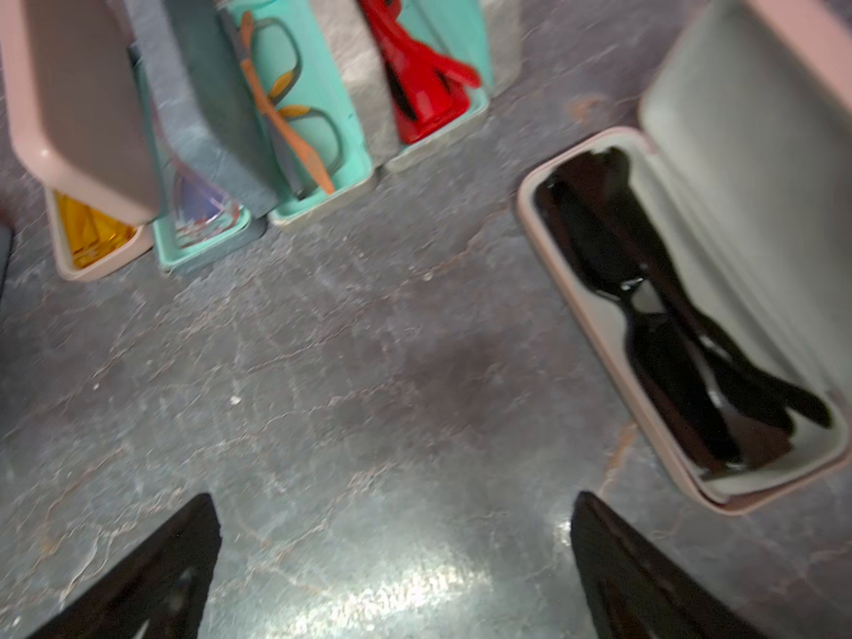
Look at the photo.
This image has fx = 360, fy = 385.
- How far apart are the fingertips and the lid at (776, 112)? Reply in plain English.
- The gap from the gripper tips to the lid at (776, 112) is around 18.5 centimeters.
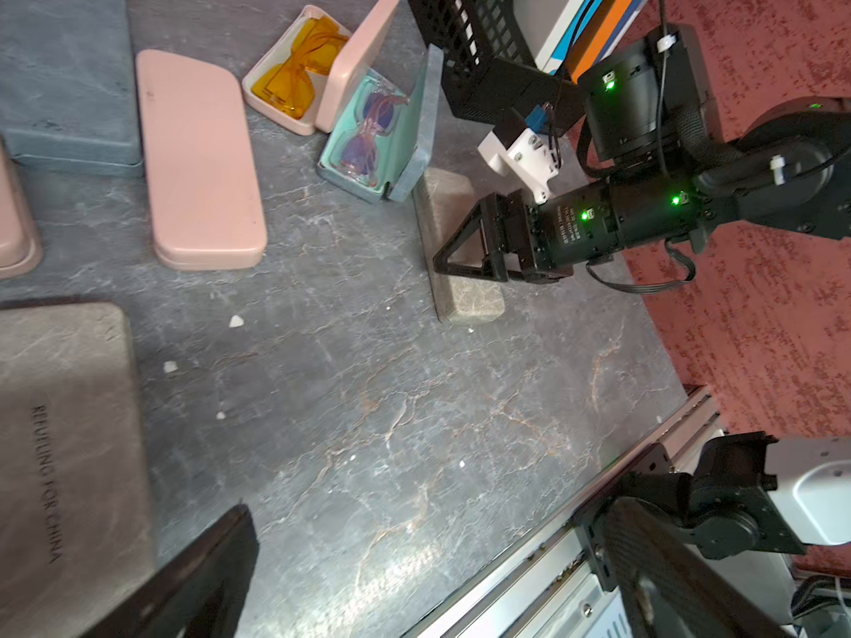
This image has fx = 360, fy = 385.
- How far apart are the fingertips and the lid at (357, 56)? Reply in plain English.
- The gap from the gripper tips to the lid at (357, 56) is around 33.6 centimeters.
